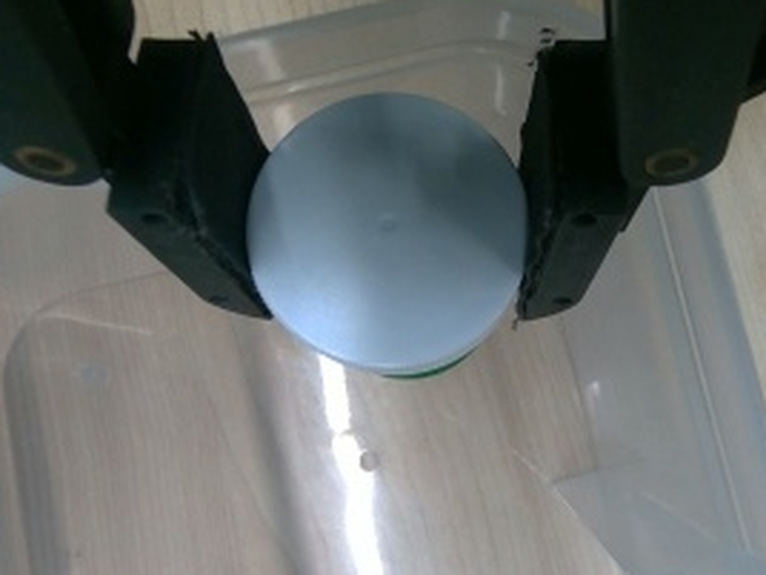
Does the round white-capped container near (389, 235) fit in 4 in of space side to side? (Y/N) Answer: Y
